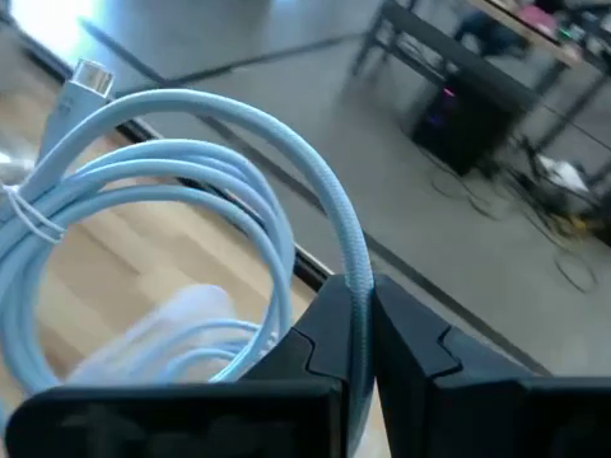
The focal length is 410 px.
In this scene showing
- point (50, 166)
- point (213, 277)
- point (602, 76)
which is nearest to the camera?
point (50, 166)

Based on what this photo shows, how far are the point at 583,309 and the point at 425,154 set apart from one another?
1341 millimetres

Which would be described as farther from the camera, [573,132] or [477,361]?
[573,132]

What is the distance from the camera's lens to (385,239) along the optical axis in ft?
6.872

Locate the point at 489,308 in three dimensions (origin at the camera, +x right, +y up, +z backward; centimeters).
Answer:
(92.4, -40.0, -205.1)

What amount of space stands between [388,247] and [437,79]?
135.3 cm

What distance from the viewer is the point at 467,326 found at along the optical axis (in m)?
1.918

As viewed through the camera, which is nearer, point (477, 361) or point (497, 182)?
point (477, 361)

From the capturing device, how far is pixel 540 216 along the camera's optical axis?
9.303ft

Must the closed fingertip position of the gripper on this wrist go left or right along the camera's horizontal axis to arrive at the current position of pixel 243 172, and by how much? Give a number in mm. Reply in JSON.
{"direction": "left", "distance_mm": 36}

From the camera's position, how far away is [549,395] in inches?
1.40

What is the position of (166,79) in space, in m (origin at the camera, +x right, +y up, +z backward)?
(-0.714, 0.769, -2.174)

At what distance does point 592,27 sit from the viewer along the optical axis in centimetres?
270.6

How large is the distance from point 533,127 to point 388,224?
196.7 centimetres

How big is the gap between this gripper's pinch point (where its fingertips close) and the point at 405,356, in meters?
0.038

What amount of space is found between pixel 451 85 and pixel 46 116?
8.176ft

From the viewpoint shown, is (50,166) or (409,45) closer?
(50,166)

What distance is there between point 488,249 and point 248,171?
8.117 feet

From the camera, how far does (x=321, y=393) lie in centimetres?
3.6

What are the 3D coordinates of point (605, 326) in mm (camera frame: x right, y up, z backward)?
(1718, -559, -2291)

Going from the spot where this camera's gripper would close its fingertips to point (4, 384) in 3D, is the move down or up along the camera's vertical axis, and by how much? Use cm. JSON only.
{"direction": "down", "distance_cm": 10.2}

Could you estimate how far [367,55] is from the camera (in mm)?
3264

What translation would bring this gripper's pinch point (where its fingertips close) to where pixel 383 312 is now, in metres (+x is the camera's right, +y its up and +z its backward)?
(0.000, 0.001, 0.025)

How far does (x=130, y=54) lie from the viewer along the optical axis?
2.221 m

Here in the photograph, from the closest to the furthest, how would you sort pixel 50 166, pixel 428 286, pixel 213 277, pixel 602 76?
pixel 50 166 → pixel 213 277 → pixel 428 286 → pixel 602 76

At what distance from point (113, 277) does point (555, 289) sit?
8.398 feet

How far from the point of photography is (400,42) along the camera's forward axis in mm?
3017
